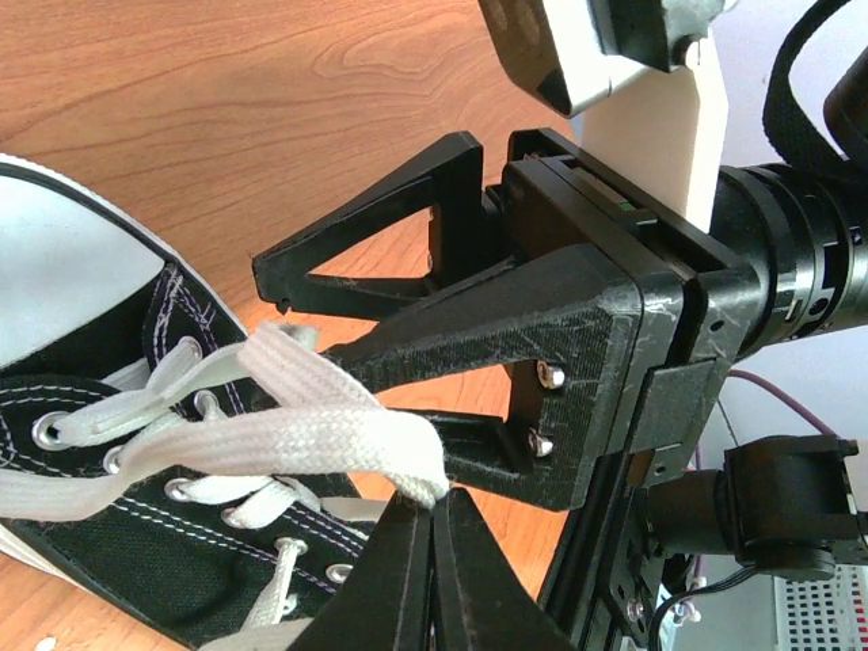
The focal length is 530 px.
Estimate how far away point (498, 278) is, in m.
0.112
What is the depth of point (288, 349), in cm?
9.8
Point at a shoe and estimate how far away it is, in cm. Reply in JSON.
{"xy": [187, 511], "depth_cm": 14.6}
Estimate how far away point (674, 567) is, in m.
0.454
